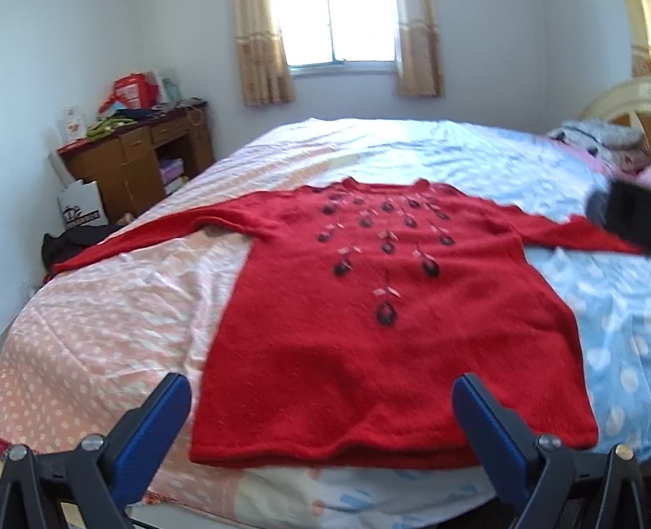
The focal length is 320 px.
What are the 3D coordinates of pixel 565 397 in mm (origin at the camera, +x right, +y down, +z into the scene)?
(198, 104, 183)

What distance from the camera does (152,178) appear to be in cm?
171.5

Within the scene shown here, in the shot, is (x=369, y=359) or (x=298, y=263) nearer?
(x=369, y=359)

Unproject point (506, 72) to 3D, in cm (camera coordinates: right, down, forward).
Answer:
(139.9, -151.7, 179.1)

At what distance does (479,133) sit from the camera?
1195mm

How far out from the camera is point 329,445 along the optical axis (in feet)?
0.626

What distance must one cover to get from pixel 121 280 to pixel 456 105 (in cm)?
244.8

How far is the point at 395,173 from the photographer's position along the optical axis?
671mm

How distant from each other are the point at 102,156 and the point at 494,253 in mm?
1955

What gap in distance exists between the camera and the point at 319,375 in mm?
239

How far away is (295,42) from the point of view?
6.652ft

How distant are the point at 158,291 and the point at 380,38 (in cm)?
248.9

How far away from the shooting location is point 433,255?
0.364 metres

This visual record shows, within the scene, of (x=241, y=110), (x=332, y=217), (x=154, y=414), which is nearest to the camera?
(x=154, y=414)

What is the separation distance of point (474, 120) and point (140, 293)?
250.2 cm

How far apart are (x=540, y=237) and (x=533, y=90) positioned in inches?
94.20

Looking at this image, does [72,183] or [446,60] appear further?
[446,60]

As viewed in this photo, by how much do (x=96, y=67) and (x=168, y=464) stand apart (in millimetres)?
2651

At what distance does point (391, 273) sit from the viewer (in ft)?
1.120

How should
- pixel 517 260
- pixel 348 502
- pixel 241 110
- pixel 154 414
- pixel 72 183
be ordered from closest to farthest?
pixel 154 414 < pixel 348 502 < pixel 517 260 < pixel 72 183 < pixel 241 110

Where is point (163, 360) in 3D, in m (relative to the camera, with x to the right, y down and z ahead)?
(-0.155, 0.090, 0.261)

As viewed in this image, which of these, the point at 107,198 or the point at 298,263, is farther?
the point at 107,198

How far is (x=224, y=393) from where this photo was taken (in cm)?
23.2
